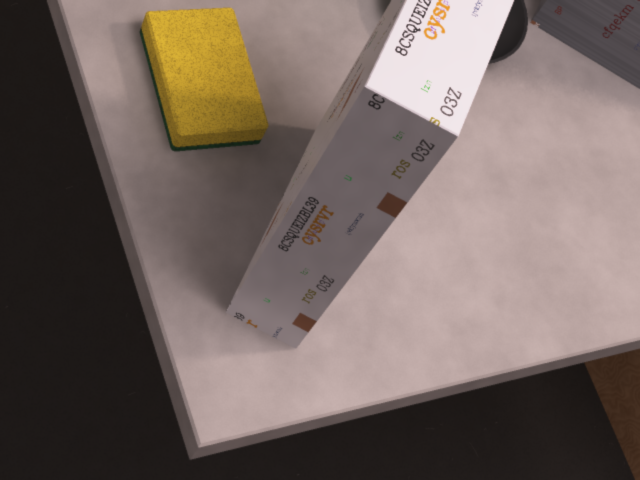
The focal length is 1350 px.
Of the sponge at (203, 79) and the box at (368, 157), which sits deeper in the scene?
the sponge

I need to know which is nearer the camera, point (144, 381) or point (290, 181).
point (290, 181)

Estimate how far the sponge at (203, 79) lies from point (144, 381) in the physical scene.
98.3 centimetres

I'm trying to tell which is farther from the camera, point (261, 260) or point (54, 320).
point (54, 320)

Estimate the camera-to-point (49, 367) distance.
190.5 centimetres

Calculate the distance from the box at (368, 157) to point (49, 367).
122.9 centimetres

